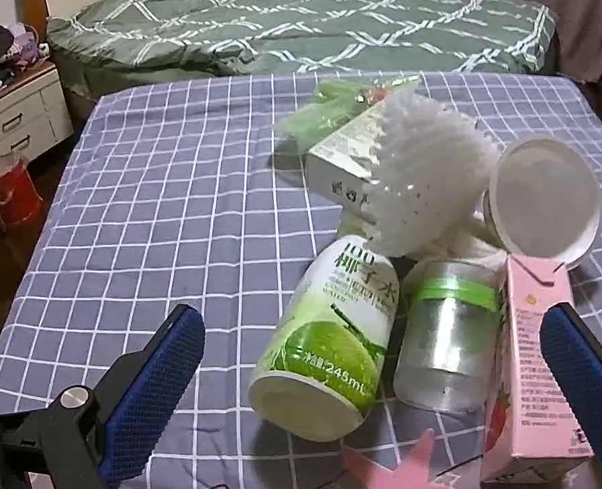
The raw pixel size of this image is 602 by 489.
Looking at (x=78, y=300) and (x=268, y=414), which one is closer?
(x=268, y=414)

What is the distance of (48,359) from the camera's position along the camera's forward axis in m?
0.239

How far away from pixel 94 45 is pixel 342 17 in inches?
39.79

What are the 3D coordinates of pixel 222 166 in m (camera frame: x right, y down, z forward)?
(-0.076, -0.072, 0.384)

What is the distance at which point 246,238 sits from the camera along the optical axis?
12.34 inches

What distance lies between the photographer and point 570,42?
7.102 ft

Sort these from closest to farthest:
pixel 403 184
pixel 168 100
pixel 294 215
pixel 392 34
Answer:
pixel 403 184 < pixel 294 215 < pixel 168 100 < pixel 392 34

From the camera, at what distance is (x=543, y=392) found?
6.05 inches

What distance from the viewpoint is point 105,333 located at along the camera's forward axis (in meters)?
0.256

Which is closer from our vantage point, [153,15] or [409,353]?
[409,353]

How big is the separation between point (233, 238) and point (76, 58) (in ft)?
5.480

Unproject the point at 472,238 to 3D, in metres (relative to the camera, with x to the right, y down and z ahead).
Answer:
(0.109, -0.002, 0.248)

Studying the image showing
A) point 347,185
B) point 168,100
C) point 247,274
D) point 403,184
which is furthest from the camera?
point 168,100

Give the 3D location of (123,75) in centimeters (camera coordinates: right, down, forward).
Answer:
(-63.7, -55.7, 125.9)

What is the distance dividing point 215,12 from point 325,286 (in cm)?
174.3

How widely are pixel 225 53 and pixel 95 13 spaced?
3.692ft

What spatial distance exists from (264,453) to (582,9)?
121.54 inches

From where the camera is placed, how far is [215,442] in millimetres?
201

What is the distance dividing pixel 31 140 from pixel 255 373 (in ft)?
6.401

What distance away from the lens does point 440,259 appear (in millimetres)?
230

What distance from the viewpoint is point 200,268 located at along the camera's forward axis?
0.293 meters

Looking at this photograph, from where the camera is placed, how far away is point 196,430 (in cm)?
20.7

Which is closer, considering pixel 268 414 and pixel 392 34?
pixel 268 414
